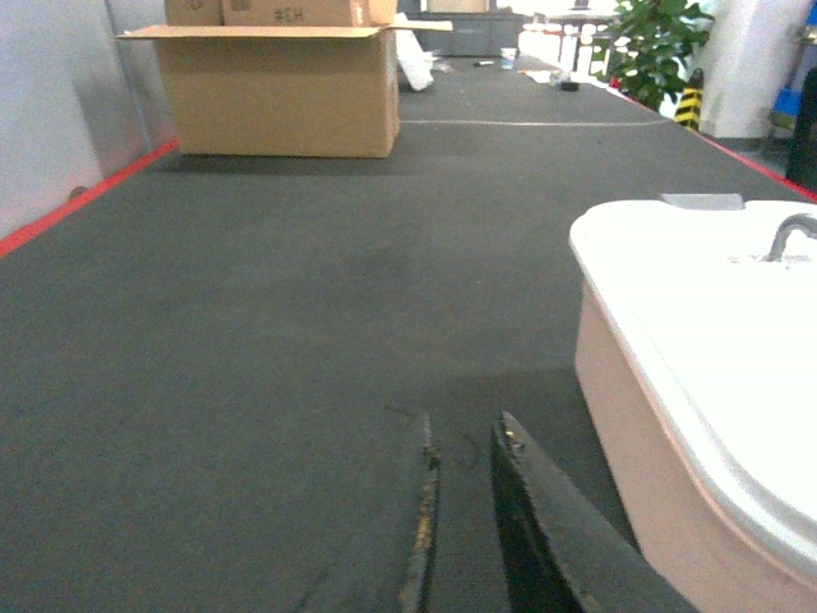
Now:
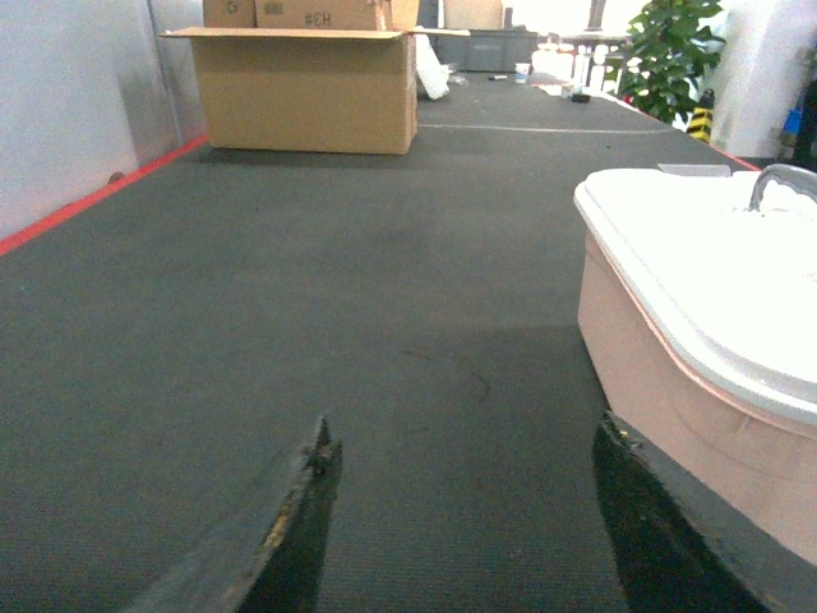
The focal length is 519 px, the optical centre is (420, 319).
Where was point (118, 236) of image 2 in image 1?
[75, 266]
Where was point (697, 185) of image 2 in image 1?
[707, 224]
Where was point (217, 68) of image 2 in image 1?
[183, 70]
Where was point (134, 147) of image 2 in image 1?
[97, 157]
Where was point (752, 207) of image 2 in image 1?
[773, 256]
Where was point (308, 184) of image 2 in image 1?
[283, 196]
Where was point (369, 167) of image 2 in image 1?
[349, 174]
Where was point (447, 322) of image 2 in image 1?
[432, 367]
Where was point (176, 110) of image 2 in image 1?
[143, 114]
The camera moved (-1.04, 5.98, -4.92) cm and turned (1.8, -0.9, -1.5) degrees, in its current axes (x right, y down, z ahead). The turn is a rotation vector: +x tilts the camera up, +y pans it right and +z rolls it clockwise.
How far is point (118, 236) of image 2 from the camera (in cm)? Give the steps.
Match in image 1: (75, 266)
Lens distortion: small
With the camera's turn undone = (75, 266) rotated by (-1.8, 0.9, 1.5) degrees = (89, 274)
Disparity in y = 274 - 236 = 38 px
Pixels from centre = 274 - 319 = -45 px
Depth = (focal length × move down - pixels from centre × move ahead) / disparity = (519 × 5.98 - (-45) × (-4.92)) / 38 = (3103.62 - 221.4) / 38 = 2882.22 / 38 = 75.8 cm
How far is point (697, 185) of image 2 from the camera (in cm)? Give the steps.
Match in image 1: (707, 224)
Lens distortion: small
With the camera's turn undone = (707, 224) rotated by (-1.8, 0.9, 1.5) degrees = (718, 248)
Disparity in y = 248 - 185 = 63 px
Pixels from centre = 248 - 319 = -71 px
Depth = (focal length × move down - pixels from centre × move ahead) / disparity = (519 × 5.98 - (-71) × (-4.92)) / 63 = (3103.62 - 349.32) / 63 = 2754.3 / 63 = 43.7 cm
